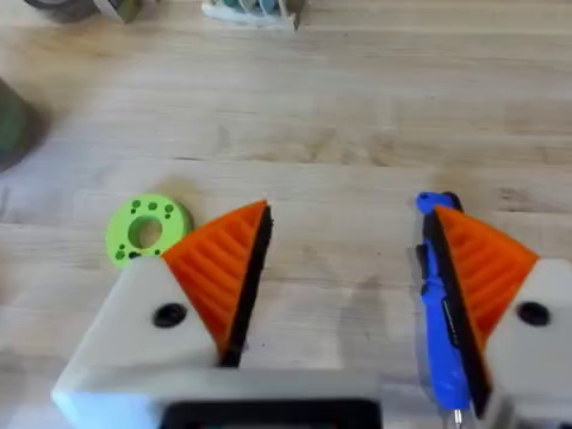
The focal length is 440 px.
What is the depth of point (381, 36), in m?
0.55
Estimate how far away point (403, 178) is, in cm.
48.4
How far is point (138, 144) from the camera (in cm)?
52.5
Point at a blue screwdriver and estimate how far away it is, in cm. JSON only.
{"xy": [437, 311], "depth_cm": 39.9}
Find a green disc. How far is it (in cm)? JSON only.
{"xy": [147, 227], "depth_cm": 48.4}
